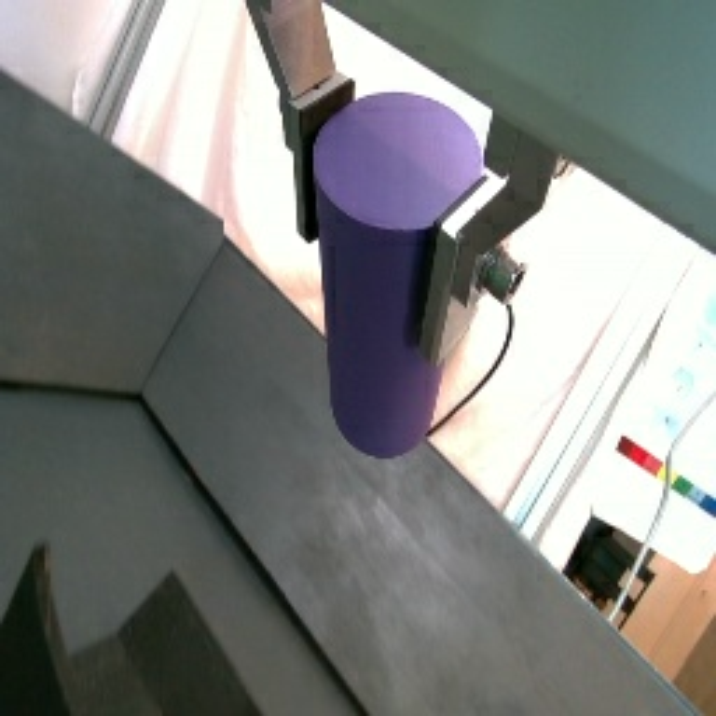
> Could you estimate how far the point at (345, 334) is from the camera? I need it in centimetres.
13.8 centimetres
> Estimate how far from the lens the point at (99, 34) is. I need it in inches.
35.3 inches
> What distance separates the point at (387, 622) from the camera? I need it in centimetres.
38.4 centimetres
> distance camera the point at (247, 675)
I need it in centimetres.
31.1 centimetres
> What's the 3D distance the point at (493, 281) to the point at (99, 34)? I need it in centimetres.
108.2 centimetres
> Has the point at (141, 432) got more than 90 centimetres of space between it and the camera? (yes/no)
no
